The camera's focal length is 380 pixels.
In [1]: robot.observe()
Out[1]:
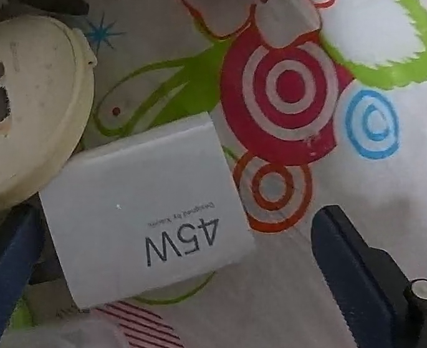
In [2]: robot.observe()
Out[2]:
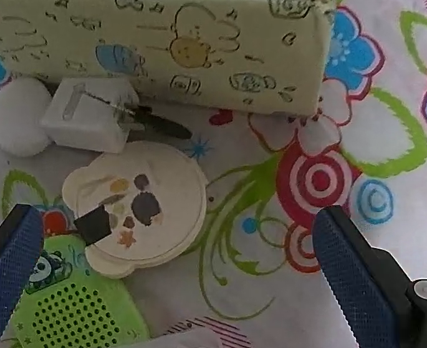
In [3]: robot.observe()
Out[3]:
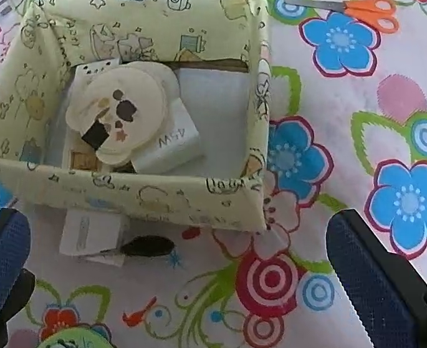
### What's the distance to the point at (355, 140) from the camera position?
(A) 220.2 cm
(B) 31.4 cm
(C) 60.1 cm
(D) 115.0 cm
(B)

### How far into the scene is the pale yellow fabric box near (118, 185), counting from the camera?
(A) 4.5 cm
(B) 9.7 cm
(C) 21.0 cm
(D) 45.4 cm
(C)

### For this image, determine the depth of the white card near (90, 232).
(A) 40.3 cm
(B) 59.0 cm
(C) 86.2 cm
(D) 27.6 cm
(D)

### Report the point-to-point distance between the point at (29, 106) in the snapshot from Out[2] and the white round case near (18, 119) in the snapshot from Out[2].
1.1 cm

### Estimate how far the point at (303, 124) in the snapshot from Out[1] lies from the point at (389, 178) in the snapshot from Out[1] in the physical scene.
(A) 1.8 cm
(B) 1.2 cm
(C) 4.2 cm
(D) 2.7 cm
(C)

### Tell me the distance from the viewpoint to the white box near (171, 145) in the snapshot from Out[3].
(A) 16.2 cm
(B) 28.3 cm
(B)

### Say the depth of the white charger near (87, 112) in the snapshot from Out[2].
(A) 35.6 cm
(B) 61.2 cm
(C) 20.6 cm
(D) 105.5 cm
(C)

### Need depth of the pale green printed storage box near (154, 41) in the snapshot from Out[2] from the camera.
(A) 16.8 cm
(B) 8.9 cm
(A)

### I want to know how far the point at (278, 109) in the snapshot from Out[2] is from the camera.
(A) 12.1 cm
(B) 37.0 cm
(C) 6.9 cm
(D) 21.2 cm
(D)

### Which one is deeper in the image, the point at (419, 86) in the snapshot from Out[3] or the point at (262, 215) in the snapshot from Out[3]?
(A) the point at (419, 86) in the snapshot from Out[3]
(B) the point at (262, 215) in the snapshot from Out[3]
(A)

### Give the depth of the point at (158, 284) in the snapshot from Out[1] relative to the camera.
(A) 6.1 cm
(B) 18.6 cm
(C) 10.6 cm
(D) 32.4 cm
(C)

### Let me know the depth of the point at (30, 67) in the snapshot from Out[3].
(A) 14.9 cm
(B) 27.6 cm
(B)

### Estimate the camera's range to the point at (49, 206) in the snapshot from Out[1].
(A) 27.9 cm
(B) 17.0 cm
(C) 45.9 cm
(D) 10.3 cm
(D)

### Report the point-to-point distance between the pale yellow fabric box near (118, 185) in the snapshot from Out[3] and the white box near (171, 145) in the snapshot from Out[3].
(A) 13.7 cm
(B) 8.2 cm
(B)

